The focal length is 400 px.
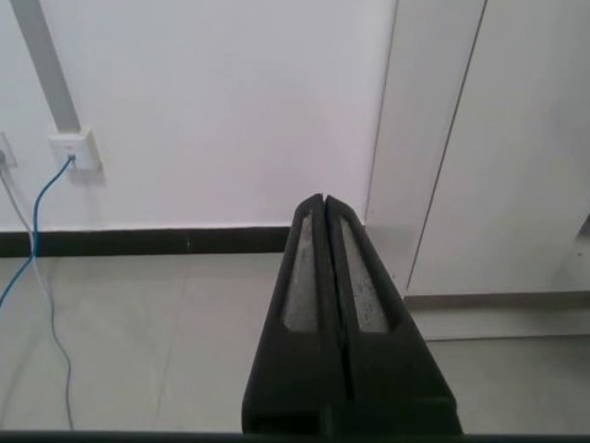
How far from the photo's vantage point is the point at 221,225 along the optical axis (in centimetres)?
76.3

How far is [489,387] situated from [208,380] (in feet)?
1.453

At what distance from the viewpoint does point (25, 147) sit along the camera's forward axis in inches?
25.37

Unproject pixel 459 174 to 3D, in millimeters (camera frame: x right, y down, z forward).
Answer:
(187, -55, 461)

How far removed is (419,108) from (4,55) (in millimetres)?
585

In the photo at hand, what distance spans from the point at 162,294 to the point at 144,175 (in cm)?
21.6

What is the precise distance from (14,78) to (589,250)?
0.960 meters

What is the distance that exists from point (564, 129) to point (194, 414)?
0.599 metres

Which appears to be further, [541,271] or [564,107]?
[541,271]

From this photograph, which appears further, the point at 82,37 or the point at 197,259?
the point at 197,259

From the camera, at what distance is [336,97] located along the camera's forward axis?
0.638 meters

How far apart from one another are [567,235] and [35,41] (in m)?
0.777

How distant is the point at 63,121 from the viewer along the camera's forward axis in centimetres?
61.1

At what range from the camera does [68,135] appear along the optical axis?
24.48 inches

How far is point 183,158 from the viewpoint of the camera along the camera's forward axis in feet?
2.222

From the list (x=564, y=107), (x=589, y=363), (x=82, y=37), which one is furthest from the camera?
(x=589, y=363)

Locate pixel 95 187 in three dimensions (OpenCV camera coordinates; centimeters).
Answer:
(-35.3, -6.0, 69.6)

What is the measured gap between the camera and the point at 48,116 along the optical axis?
0.618 meters

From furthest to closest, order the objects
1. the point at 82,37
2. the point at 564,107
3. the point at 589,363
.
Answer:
1. the point at 589,363
2. the point at 82,37
3. the point at 564,107

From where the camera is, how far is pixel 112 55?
0.578 meters

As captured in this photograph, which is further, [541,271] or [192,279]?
[192,279]

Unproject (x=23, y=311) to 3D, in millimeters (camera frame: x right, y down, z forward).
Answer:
(-478, 159, 689)

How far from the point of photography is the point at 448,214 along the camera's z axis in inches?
19.61
